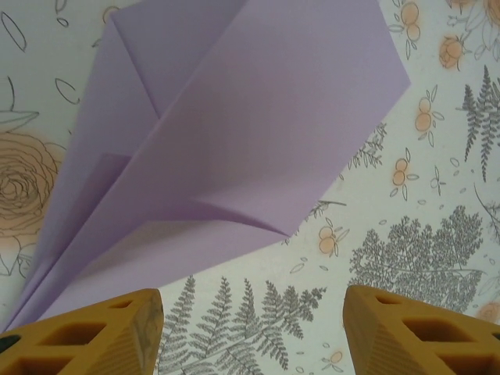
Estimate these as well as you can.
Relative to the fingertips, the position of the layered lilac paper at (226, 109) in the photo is higher.
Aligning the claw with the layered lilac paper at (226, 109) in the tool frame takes 1 cm left and 4 cm up.
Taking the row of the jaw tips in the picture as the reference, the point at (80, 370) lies below it.
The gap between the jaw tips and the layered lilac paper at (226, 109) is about 8 cm.
